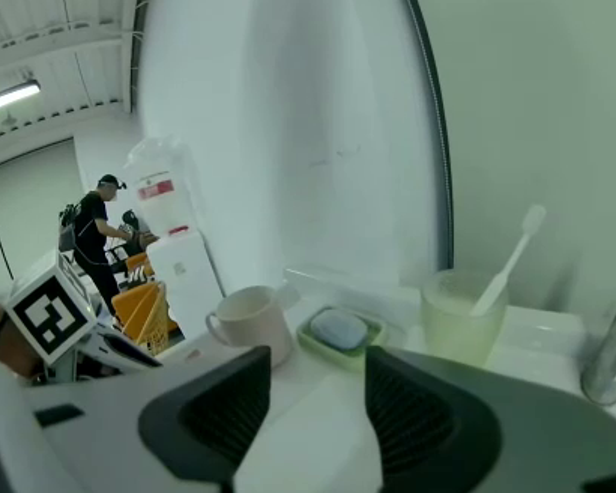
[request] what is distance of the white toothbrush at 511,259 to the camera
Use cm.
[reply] Maybe 15.3 cm.
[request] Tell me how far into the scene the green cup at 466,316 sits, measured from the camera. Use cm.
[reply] The depth is 16.9 cm.
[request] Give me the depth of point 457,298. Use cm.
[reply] Approximately 18.9 cm.
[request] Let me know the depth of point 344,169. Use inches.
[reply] 12.2 in from the camera.
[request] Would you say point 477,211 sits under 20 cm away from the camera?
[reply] No
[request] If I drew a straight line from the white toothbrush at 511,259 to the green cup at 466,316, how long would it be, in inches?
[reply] Somewhere around 2.5 in.
